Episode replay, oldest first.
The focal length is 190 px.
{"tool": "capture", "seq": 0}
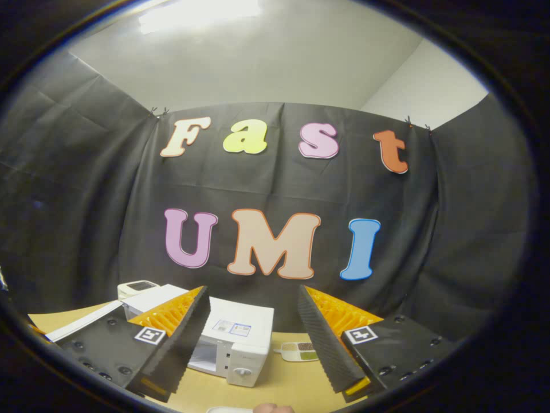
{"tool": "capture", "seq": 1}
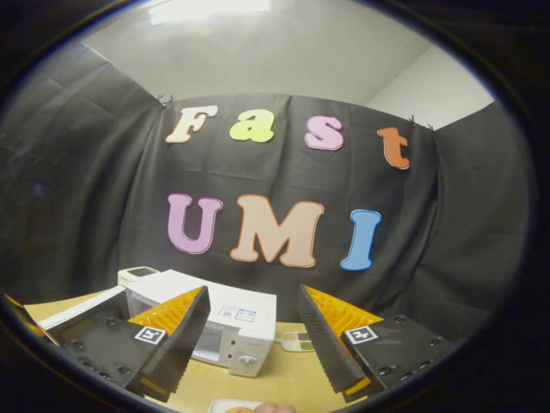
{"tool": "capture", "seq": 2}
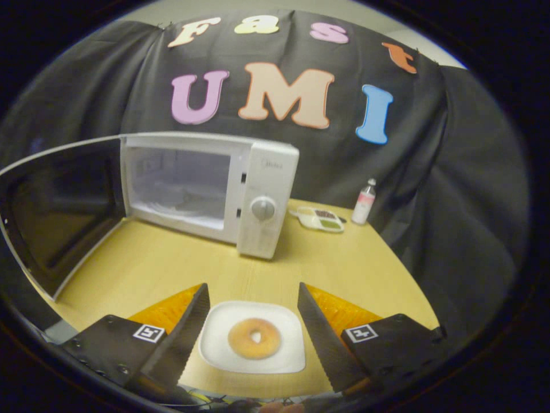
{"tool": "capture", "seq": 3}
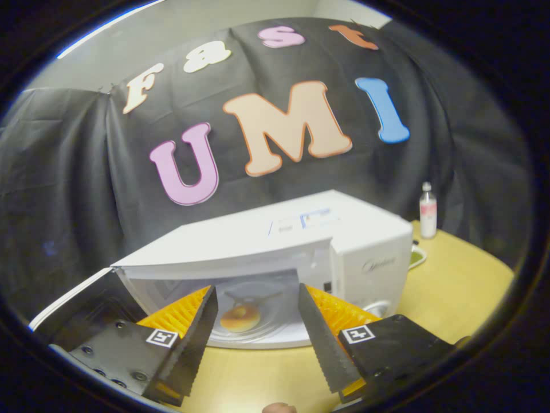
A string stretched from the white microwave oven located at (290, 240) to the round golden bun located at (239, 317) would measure 23.2 centimetres.
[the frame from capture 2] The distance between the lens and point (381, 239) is 55.2 centimetres.
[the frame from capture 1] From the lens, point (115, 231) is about 78.9 centimetres away.
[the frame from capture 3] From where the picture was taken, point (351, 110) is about 51.0 centimetres away.
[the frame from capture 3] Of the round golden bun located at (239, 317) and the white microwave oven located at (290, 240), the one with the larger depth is the round golden bun.
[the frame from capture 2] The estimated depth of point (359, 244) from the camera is 50.0 centimetres.
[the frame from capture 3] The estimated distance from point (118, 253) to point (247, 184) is 77.1 centimetres.
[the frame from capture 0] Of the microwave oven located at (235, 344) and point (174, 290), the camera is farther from point (174, 290).
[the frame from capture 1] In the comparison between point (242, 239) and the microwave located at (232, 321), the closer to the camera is the microwave located at (232, 321).
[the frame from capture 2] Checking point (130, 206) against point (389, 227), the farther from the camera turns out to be point (389, 227).
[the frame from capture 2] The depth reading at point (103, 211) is 29.1 centimetres.
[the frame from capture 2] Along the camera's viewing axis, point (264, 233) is 34.8 centimetres out.
